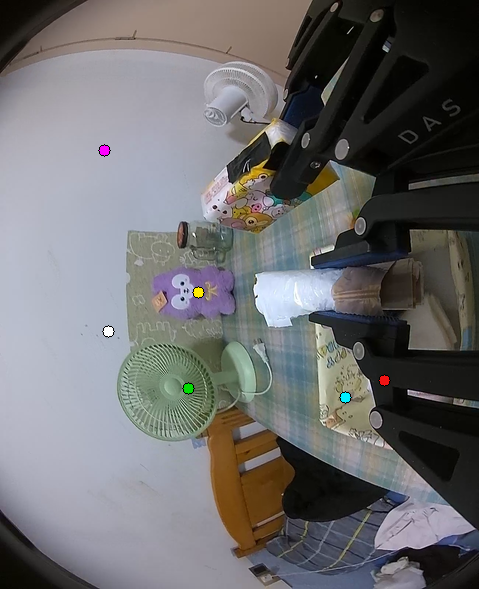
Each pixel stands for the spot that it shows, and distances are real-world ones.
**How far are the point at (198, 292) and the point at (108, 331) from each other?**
27.5 centimetres.

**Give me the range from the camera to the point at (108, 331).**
50.4 centimetres.

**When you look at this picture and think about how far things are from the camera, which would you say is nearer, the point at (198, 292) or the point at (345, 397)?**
The point at (345, 397).

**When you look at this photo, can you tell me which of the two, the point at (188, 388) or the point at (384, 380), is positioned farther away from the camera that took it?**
The point at (188, 388).

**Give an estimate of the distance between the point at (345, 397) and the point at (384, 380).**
20.4 centimetres.

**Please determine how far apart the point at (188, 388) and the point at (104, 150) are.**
75.7 centimetres.

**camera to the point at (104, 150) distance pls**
50.5 centimetres.

